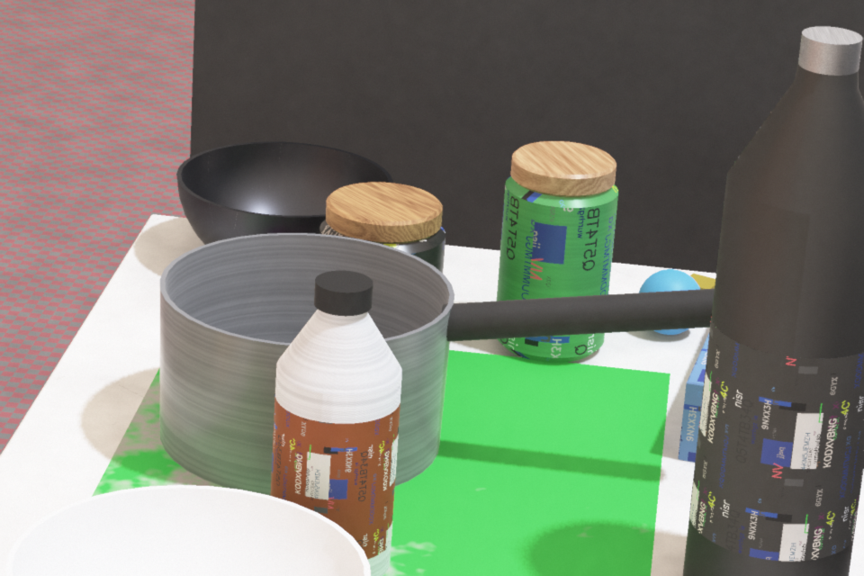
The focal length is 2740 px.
The distance from point [694, 404] to the bottle seen at [340, 417] is twenty-eight centimetres.
Of the bottle seen at [340, 417] and the jar seen at [557, 237], the camera is farther from the jar.
Between the pot seen at [277, 303] and point [364, 427], the one closer to the camera is point [364, 427].
